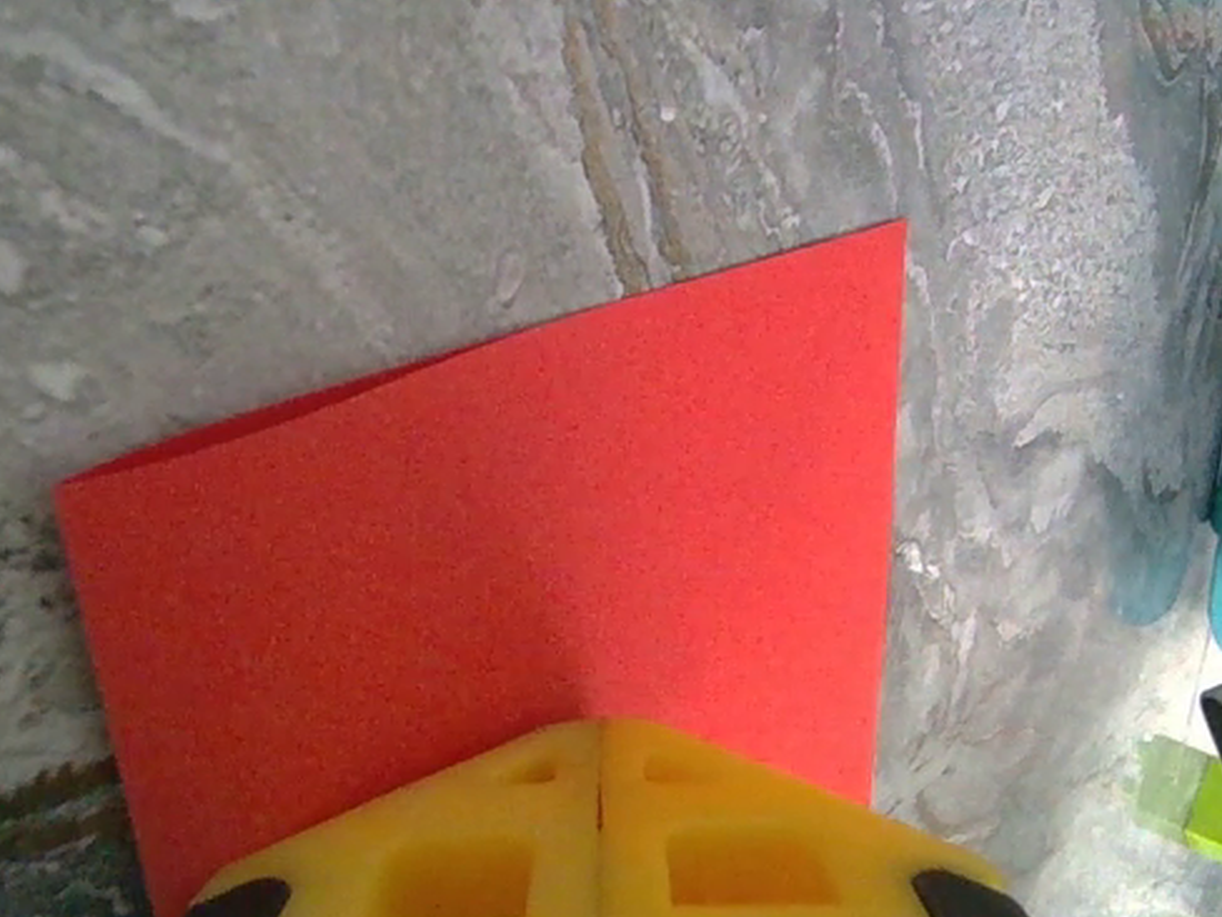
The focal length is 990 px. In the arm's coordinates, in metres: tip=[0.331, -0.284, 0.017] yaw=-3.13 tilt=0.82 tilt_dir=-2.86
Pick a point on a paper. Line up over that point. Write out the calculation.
Paper: at (517, 527)
Going straight down, the gripper lands at: (575, 764)
Error right in the image ≈ -0.008 m
Error up in the image ≈ 0.027 m
Image right, in the arm's axes = (cos(yaw), sin(yaw)) = (cos(-3.13), sin(-3.13)) = (-1.000, -0.012)
Image up, in the arm's axes = (-sin(yaw), cos(yaw)) = (0.012, -1.000)
Move = error right · image right + error up · image up = -0.008 · (-1.000, -0.012) + 0.027 · (0.012, -1.000) = (0.008, -0.027) m
Goal = tip + move = (0.331, -0.284) + (0.008, -0.027) = (0.339, -0.311) m
Distance to move = √(0.008² + (-0.027)²) = 0.028 m
Lined up already (within 0.02 m)? 0.028 ≥ 0.02, so no
